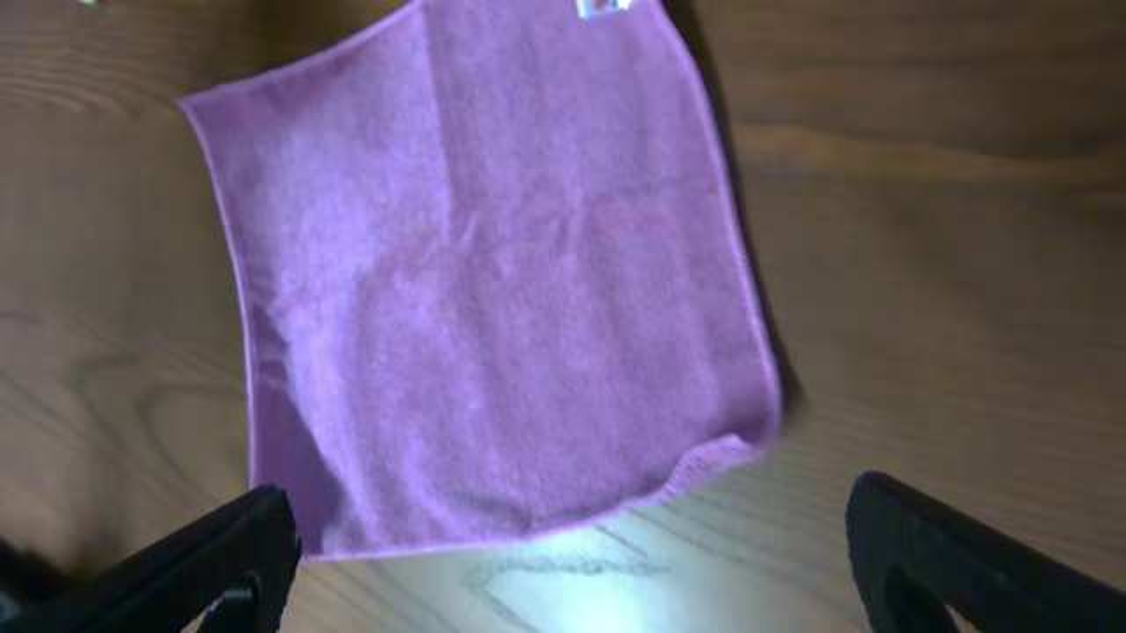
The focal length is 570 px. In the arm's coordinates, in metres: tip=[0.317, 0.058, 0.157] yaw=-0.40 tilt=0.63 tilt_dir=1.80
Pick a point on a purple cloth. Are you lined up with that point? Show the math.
Purple cloth: at (511, 363)
Going straight down, the gripper lands at: (714, 419)
Offset right in the picture ≈ -0.102 m
Offset up in the picture ≈ 0.023 m
Picture right, in the arm's axes = (cos(yaw), sin(yaw)) = (cos(-0.40), sin(-0.40)) = (0.921, -0.389)
Picture up, in the arm's axes = (-sin(yaw), cos(yaw)) = (0.389, 0.921)
Move = offset right × picture right + offset up × picture up = -0.102 × (0.921, -0.389) + 0.023 × (0.389, 0.921) = (-0.085, 0.061) m
New position = tip + move = (0.317, 0.058) + (-0.085, 0.061) = (0.232, 0.119) m
Length of the move = √((-0.085)² + 0.061²) = 0.105 m
Lined up (within 0.02 m)? 0.105 ≥ 0.02, so no
